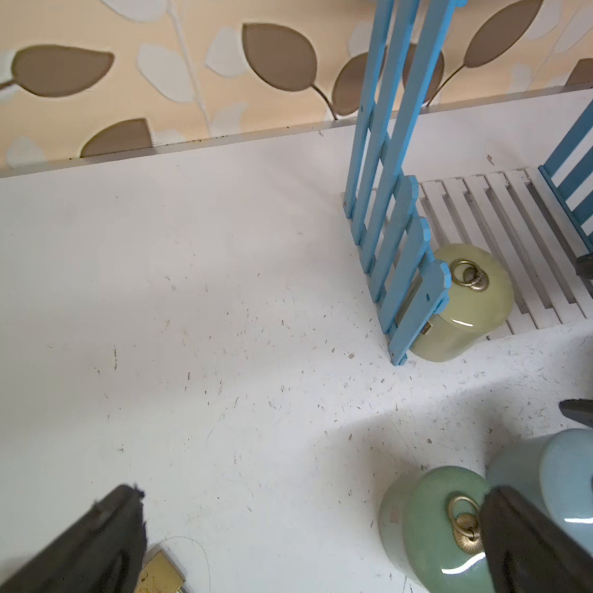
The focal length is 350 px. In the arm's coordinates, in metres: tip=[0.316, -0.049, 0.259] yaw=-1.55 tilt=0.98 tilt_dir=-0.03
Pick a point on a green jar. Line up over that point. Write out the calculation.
Green jar: at (428, 556)
Spot straight below the gripper: (296, 510)
Offset right in the image: about 0.084 m
Offset up in the image: about -0.026 m
Image right, in the arm's axes = (cos(yaw), sin(yaw)) = (cos(-1.55), sin(-1.55)) = (0.021, -1.000)
Image up, in the arm's axes = (-sin(yaw), cos(yaw)) = (1.000, 0.021)
Move = offset right * image right + offset up * image up = 0.084 * (0.021, -1.000) + (-0.026) * (1.000, 0.021) = (-0.024, -0.085) m
Goal = tip + move = (0.316, -0.049) + (-0.024, -0.085) = (0.292, -0.134) m
Distance to move = sqrt((-0.024)^2 + (-0.085)^2) = 0.088 m
Lined up before moving (within 0.02 m)? 0.088 >= 0.02, so no
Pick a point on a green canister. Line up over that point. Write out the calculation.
Green canister: at (480, 292)
Spot straight below the gripper: (296, 510)
Offset right in the image: about 0.143 m
Offset up in the image: about 0.144 m
Image right, in the arm's axes = (cos(yaw), sin(yaw)) = (cos(-1.55), sin(-1.55)) = (0.021, -1.000)
Image up, in the arm's axes = (-sin(yaw), cos(yaw)) = (1.000, 0.021)
Move = offset right * image right + offset up * image up = 0.143 * (0.021, -1.000) + 0.144 * (1.000, 0.021) = (0.147, -0.140) m
Goal = tip + move = (0.316, -0.049) + (0.147, -0.140) = (0.463, -0.189) m
Distance to move = sqrt(0.147^2 + (-0.140)^2) = 0.203 m
Lined up before moving (within 0.02 m)? 0.203 >= 0.02, so no
